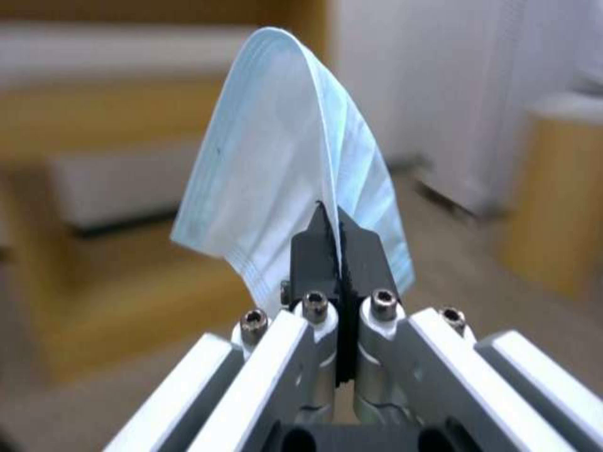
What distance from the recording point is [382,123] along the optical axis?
1668 mm

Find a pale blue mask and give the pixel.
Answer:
(282, 170)

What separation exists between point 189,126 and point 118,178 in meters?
0.741

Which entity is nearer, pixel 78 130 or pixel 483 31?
pixel 78 130

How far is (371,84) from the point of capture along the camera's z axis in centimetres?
157.9

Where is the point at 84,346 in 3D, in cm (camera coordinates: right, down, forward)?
(-48.3, 20.1, 67.4)

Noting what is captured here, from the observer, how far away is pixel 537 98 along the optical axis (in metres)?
1.105

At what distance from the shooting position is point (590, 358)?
804 mm

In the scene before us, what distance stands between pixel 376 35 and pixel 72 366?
1544 millimetres

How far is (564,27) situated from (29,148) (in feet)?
5.034

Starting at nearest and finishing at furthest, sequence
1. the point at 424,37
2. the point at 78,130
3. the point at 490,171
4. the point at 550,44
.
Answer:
the point at 78,130, the point at 550,44, the point at 490,171, the point at 424,37

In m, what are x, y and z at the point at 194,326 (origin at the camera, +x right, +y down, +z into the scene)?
(-0.277, 0.193, 0.787)

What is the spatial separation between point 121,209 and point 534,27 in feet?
5.277

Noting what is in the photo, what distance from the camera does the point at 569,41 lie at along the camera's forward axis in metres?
1.065

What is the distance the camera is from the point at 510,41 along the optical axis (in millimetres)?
1123

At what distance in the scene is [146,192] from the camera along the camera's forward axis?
125.1 cm

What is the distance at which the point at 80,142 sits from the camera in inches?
22.48

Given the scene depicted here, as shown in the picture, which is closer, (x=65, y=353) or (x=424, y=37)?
(x=65, y=353)
